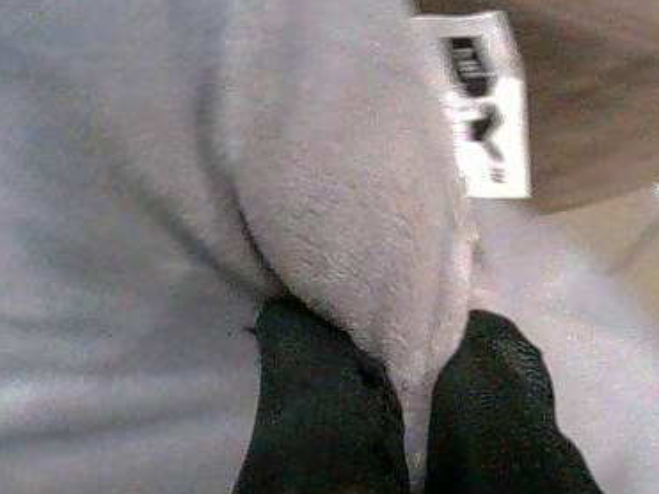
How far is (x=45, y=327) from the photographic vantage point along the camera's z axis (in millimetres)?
99

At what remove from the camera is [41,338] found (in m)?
0.099

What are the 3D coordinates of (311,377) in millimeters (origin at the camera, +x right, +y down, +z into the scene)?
(-2, 13, 70)

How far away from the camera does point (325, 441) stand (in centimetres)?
6.5

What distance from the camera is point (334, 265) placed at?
0.248 feet

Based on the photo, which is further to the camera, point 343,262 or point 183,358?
point 183,358

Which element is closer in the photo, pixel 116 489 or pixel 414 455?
pixel 414 455

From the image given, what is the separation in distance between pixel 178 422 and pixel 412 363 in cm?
4.6

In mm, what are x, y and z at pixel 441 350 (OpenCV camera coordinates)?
(11, 11, 72)

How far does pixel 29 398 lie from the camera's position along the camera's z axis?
0.326ft

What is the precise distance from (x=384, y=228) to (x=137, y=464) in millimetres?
54

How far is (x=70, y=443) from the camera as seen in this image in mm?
101

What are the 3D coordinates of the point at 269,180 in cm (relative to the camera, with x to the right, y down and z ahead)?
(-0.7, -0.7, 8.0)

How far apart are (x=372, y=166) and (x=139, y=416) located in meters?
0.053

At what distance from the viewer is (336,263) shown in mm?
76

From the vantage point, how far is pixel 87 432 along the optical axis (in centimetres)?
10.1

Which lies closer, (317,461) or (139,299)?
(317,461)

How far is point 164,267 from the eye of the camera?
0.320 ft
